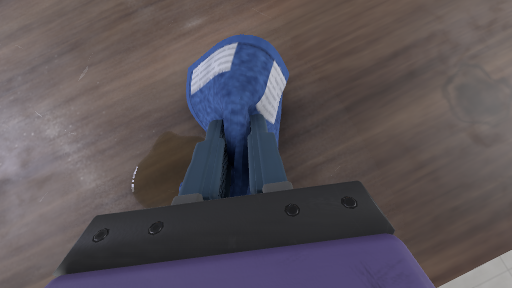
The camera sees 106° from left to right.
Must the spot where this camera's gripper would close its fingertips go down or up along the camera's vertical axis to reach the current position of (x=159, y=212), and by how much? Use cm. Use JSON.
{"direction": "down", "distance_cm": 3.2}

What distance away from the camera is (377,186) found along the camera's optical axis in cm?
20.5

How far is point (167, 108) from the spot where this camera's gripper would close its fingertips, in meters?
0.121

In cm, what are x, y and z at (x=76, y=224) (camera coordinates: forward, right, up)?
(21.3, -19.8, -8.9)

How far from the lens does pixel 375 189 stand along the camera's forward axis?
0.204 metres

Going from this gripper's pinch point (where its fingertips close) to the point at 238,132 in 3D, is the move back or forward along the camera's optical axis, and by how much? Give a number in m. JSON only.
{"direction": "back", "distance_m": 0.028}

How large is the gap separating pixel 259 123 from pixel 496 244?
0.269m

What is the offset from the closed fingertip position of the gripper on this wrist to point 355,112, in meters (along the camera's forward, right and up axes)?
(0.064, 0.124, 0.026)

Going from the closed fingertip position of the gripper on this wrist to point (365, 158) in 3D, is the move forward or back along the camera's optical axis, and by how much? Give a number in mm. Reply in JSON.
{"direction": "forward", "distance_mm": 56}

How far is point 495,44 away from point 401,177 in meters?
0.190

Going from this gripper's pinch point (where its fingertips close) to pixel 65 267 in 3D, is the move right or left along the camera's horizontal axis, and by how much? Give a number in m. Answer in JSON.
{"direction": "left", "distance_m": 0.040}

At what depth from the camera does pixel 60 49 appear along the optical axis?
24.4 cm

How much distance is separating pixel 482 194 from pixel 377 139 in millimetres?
116

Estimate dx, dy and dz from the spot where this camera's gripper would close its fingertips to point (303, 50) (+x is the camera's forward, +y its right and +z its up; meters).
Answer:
(0.076, 0.069, 0.101)

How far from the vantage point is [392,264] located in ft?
0.145

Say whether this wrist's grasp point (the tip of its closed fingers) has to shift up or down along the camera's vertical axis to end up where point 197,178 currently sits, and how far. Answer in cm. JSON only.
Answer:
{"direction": "down", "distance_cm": 2.5}

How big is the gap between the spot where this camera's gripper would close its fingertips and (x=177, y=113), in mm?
110

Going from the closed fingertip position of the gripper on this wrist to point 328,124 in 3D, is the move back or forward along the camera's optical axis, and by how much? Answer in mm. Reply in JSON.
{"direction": "forward", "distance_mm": 63}

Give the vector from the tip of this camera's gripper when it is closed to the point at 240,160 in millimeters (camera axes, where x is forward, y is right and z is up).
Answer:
(-30, 3, -19)

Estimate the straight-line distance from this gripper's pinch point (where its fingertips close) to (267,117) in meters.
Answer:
0.026
